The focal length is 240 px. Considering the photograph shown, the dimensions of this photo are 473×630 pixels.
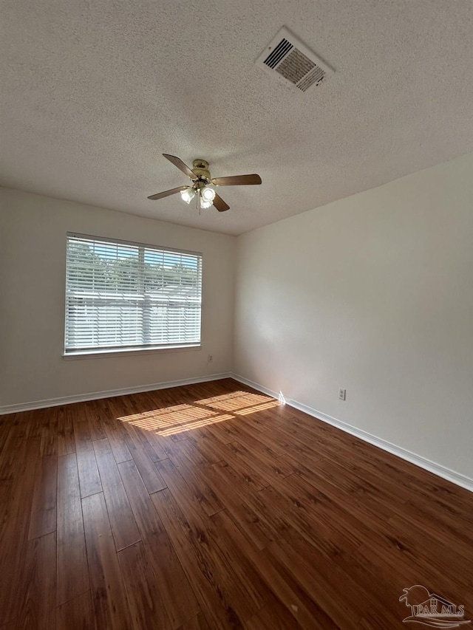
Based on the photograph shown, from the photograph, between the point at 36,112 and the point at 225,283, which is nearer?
the point at 36,112

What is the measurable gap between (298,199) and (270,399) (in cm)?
268

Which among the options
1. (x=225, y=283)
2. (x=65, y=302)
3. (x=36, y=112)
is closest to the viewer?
(x=36, y=112)

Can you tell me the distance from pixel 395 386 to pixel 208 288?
301 cm

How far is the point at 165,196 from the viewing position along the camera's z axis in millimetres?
2230

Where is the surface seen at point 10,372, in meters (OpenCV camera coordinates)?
(-2.64, 0.67, 2.86)

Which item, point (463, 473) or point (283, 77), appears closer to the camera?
point (283, 77)

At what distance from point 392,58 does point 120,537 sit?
2.96m

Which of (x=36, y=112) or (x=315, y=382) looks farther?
(x=315, y=382)

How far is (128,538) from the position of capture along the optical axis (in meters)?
1.39

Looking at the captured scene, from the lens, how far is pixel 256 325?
158 inches

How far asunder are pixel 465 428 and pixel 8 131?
13.7ft

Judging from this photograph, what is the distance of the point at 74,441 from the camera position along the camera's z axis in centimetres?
235

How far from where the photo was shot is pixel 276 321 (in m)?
3.64

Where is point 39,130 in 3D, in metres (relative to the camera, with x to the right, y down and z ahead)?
(-1.47, -1.38, 1.82)

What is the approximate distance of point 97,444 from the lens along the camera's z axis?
91.0 inches

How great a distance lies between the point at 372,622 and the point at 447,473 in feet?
4.91

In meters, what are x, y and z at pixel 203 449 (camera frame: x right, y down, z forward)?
(-0.31, 1.26, 2.28)

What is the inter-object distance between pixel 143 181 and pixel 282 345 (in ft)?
8.69

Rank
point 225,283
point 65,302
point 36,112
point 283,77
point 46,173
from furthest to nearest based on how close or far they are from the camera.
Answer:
1. point 225,283
2. point 65,302
3. point 46,173
4. point 36,112
5. point 283,77

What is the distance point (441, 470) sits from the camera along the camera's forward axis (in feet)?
6.68

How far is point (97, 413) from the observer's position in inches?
116

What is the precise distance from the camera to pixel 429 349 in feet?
6.95
